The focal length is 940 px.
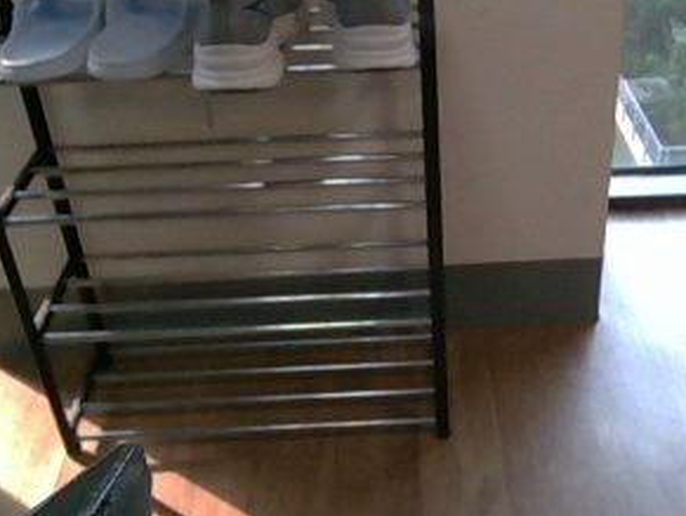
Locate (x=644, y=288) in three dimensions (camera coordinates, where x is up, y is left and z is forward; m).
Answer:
(-0.047, -0.467, 1.409)

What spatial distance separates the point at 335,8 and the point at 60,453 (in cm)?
63.3

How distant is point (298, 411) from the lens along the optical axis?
1.219 metres

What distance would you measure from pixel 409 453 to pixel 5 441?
0.499 meters

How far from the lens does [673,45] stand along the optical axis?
4.862 ft

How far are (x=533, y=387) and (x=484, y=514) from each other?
0.771ft

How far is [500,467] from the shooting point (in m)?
1.120

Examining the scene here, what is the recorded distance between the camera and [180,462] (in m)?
1.162

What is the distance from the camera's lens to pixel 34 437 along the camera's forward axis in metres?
1.218

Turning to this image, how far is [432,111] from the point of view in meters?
1.010

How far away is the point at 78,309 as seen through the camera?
4.156 ft

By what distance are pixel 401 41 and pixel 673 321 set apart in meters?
0.640

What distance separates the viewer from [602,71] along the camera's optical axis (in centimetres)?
112.1

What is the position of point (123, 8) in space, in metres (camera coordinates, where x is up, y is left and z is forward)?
(0.256, 0.222, 1.000)

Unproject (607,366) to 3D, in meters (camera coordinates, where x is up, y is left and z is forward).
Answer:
(-0.150, -0.365, 1.263)

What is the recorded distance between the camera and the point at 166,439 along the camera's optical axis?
1193 millimetres
